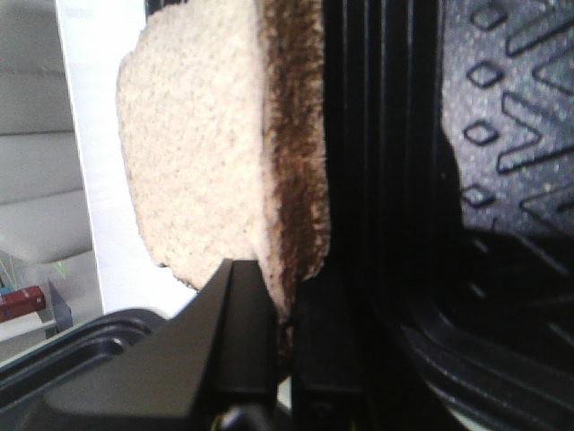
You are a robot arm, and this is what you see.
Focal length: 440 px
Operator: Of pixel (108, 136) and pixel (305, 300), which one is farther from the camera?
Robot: pixel (108, 136)
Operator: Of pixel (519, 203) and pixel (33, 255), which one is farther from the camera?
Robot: pixel (33, 255)
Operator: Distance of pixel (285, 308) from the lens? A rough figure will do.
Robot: 10 cm
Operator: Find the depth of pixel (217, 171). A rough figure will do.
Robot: 12 cm
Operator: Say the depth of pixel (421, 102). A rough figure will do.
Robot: 11 cm
